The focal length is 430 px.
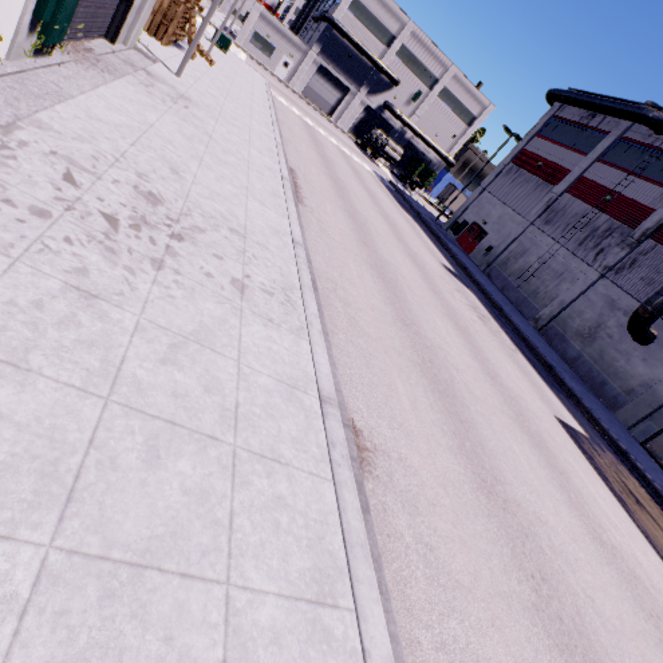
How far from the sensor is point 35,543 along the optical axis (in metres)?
2.64

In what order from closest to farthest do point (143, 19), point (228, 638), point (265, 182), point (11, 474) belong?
1. point (11, 474)
2. point (228, 638)
3. point (265, 182)
4. point (143, 19)

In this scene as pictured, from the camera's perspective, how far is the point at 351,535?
4400mm

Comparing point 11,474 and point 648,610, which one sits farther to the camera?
point 648,610

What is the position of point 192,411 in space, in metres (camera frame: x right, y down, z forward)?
(-1.36, 0.77, 4.19)

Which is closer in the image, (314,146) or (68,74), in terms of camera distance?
(68,74)

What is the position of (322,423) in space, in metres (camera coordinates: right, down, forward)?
(-0.12, 1.14, 5.45)

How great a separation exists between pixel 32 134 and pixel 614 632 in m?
11.5

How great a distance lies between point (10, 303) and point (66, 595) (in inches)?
96.9

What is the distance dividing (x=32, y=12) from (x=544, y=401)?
17.4 m

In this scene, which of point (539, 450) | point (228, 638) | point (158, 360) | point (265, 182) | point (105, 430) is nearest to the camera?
point (228, 638)

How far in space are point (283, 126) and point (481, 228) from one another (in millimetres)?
20352

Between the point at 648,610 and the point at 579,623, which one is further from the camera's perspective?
the point at 648,610

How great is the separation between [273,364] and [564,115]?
3932 centimetres

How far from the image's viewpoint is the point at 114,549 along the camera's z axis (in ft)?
9.53

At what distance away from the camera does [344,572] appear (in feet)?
13.3

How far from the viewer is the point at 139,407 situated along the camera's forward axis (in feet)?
12.5

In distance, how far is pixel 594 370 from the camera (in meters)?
24.2

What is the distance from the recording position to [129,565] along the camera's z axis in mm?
2899

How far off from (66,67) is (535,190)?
3333 centimetres

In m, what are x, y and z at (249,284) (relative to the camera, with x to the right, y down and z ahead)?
(-1.33, -0.78, 6.86)

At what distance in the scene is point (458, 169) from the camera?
244 feet

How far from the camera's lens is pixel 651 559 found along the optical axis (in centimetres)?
1074
